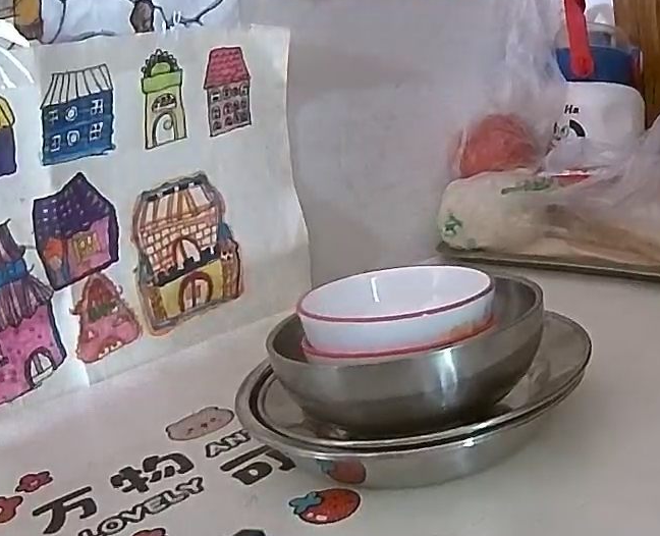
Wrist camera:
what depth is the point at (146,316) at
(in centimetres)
The depth is 52.3 centimetres.
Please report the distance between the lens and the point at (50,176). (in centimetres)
Roughly 47.5 centimetres from the viewpoint.
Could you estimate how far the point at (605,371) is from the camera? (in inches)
The point at (605,371) sits about 14.8 inches away.
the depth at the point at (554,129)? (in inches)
Roughly 24.4 inches from the viewpoint.
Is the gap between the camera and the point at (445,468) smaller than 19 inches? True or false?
True.
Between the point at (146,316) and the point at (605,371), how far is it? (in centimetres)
My estimate is 31.3 centimetres.
